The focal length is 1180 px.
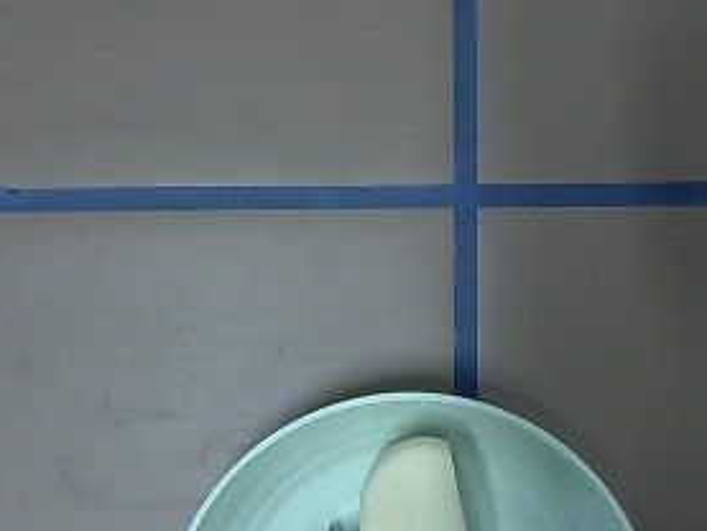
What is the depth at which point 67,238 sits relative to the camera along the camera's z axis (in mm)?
519

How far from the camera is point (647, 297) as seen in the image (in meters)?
0.49

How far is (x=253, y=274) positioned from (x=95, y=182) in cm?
7.8

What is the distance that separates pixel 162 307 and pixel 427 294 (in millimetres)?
113

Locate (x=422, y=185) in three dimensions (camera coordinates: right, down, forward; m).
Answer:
(0.029, -0.034, 0.501)

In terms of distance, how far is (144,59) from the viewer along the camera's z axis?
1.676ft

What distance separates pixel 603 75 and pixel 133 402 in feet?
0.80

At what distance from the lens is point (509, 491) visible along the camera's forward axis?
1.646 feet

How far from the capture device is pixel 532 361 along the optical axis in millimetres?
501

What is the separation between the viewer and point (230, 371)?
0.52 m

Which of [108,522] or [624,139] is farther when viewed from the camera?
[108,522]

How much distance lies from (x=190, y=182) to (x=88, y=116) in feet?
0.17

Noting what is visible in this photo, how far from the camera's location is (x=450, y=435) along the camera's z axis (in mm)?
498

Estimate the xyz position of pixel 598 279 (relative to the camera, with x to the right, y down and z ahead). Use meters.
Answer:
(0.104, 0.006, 0.495)

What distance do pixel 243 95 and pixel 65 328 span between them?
4.90 inches

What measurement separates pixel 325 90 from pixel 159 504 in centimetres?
19.0

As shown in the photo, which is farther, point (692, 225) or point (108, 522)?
point (108, 522)

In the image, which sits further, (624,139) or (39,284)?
(39,284)

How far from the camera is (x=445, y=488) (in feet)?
1.55

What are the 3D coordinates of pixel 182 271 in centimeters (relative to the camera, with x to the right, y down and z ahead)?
(-7.2, 0.2, 51.5)

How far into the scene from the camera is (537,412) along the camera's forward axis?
19.75 inches
